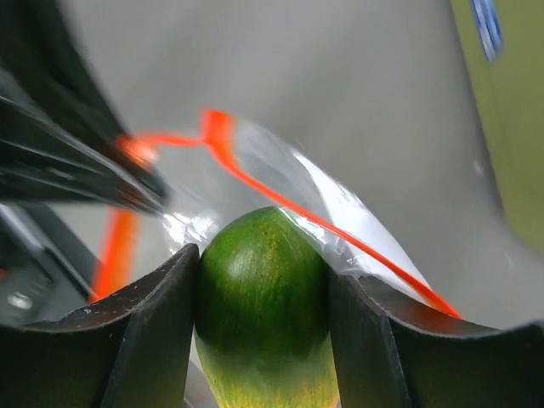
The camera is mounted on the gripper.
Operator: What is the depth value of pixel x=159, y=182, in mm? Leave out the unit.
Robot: 175
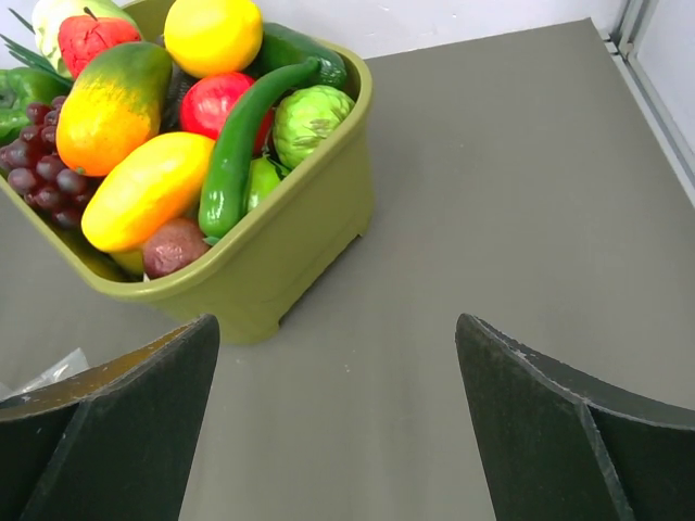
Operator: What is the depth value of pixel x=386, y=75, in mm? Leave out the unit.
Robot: 596
